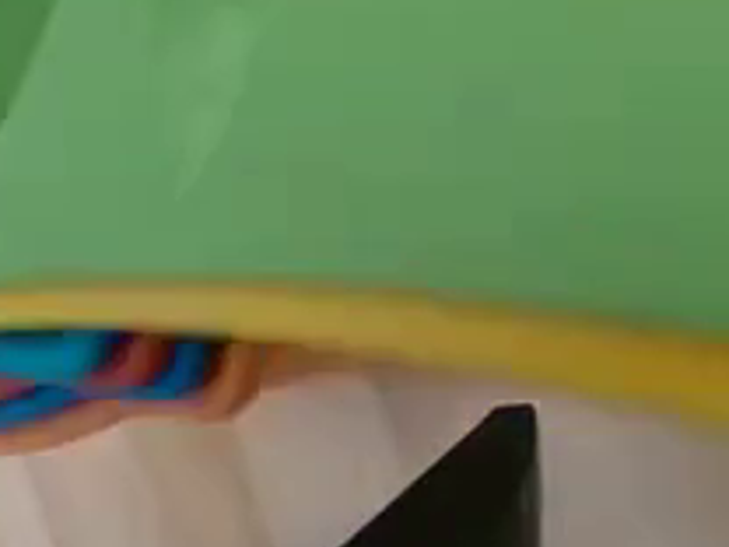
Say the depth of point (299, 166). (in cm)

6.9

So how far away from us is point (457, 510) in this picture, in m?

0.081

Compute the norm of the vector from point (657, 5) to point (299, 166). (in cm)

2.3

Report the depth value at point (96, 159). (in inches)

2.9

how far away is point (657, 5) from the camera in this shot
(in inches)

2.4

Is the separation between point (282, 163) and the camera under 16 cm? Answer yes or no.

yes

